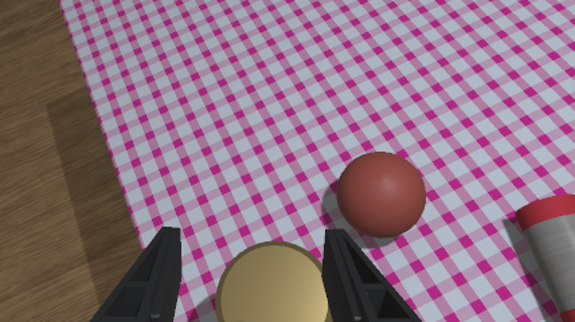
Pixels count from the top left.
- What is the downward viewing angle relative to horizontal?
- ~63 deg
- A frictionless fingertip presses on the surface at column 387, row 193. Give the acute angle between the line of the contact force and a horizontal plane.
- ~68 deg
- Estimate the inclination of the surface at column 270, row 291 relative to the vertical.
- ~90 deg
